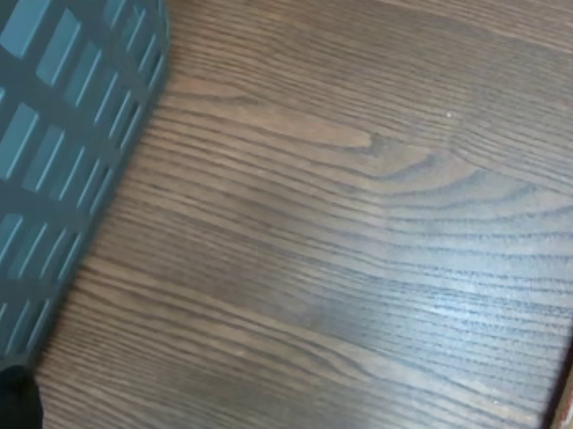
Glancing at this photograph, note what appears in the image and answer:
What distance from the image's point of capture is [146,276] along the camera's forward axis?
1.030 feet

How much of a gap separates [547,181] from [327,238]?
13.6 cm

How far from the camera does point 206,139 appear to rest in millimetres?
326

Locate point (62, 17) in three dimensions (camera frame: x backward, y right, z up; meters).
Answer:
(-0.183, -0.076, 0.067)

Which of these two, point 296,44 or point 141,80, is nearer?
point 141,80

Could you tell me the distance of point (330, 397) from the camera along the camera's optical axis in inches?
11.64

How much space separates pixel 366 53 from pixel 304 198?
0.101 m

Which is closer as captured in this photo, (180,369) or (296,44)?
(180,369)

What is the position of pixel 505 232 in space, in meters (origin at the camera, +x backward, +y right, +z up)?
(-0.305, 0.129, -0.011)

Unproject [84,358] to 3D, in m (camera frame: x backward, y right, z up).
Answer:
(-0.308, -0.115, -0.082)

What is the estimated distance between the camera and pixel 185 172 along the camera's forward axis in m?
0.323

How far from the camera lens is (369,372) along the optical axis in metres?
0.296

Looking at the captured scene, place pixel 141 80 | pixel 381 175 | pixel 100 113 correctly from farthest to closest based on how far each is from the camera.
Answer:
pixel 381 175 > pixel 141 80 > pixel 100 113

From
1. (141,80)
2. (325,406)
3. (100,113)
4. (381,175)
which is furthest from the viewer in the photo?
(381,175)

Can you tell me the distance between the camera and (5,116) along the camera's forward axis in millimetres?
174

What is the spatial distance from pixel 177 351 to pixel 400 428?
0.132 m

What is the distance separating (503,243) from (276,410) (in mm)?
161

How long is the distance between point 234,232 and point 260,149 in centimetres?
5.3

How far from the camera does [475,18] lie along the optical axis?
0.329m

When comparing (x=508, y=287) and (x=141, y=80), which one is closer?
(x=141, y=80)

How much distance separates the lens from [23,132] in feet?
0.612

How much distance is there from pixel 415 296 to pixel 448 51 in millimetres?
154

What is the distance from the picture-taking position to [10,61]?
166 mm
